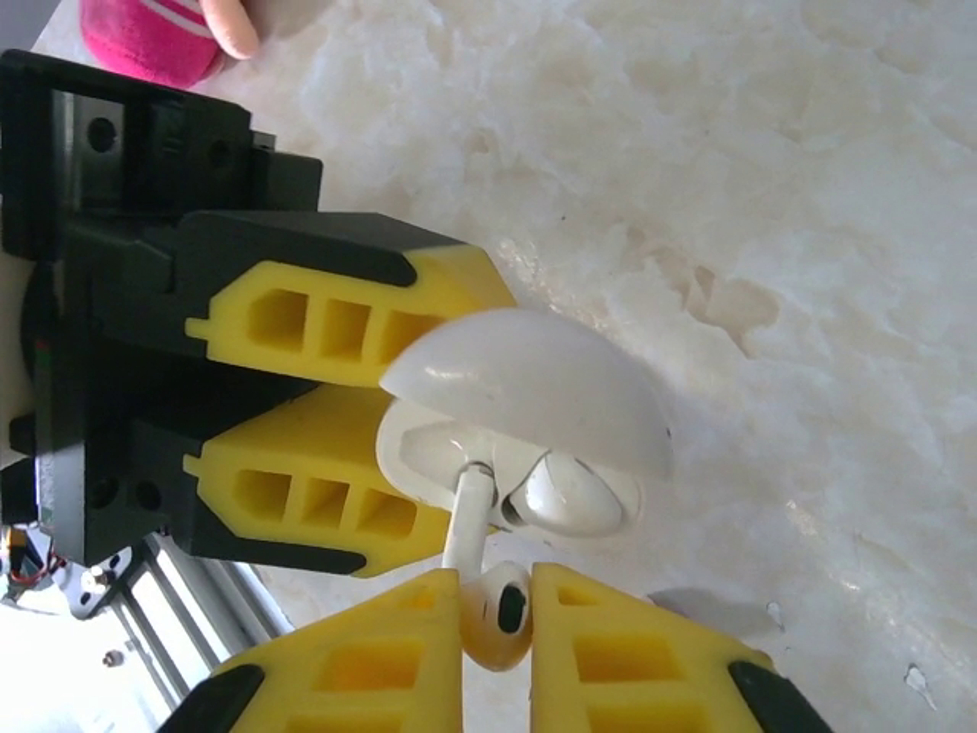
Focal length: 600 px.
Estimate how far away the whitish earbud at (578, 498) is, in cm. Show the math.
Real span ≈ 1.6 cm
Edges: (524, 484), (623, 510)
Apparent span = √((623 − 524)² + (510 − 484)²) = 102 px
Depth = focal length × real span / apparent span = 600 × 1.6 / 102 = 9.4 cm
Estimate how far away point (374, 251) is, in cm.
9.9
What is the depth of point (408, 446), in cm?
10.5
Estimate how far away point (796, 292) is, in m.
0.249
